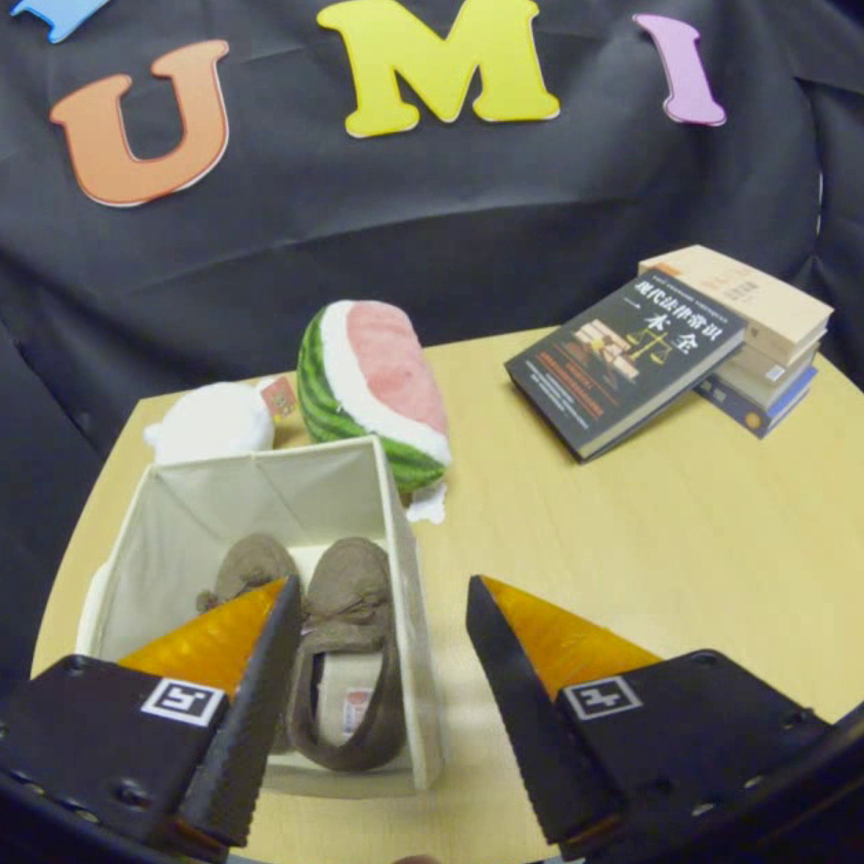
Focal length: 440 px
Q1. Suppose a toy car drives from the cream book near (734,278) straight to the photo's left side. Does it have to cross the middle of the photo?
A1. yes

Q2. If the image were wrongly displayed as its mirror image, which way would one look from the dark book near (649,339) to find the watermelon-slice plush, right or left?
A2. right

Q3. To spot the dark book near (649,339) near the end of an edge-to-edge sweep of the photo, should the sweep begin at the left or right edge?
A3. left

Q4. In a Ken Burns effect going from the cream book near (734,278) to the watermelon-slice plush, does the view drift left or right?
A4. left

